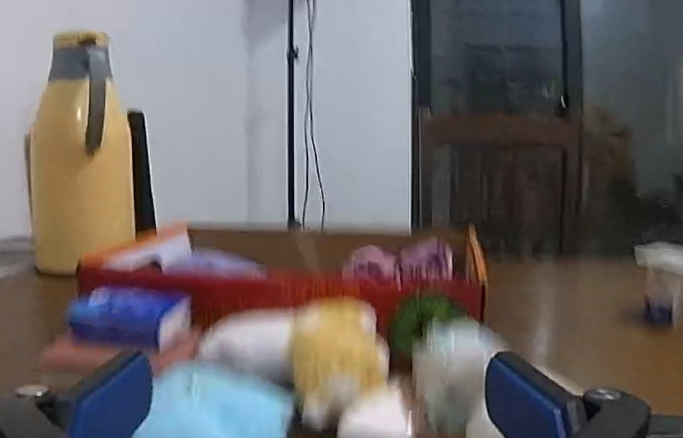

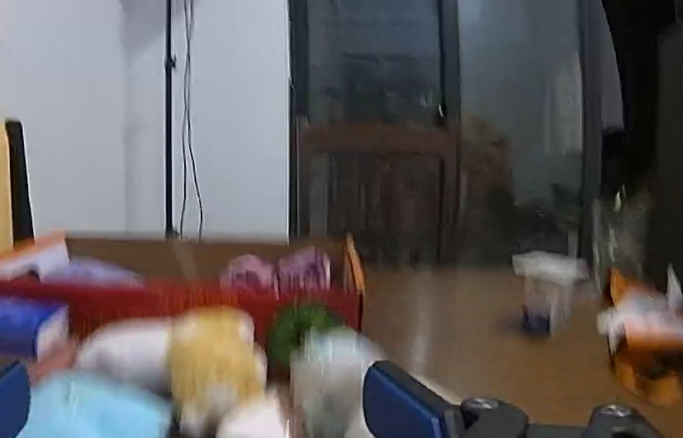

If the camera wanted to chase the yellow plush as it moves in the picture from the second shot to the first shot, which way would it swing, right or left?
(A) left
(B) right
B
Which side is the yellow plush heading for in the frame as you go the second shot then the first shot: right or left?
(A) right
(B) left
A
